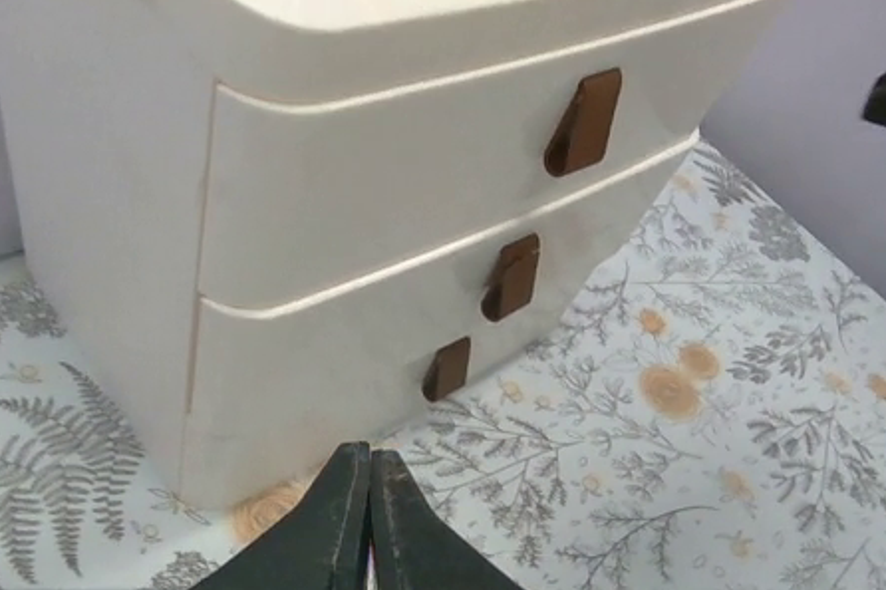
How long is the reddish-brown drawer handle near (579, 144) in actual size? Use a full sentence. Answer: The length of the reddish-brown drawer handle near (579, 144) is about 3.8 cm.
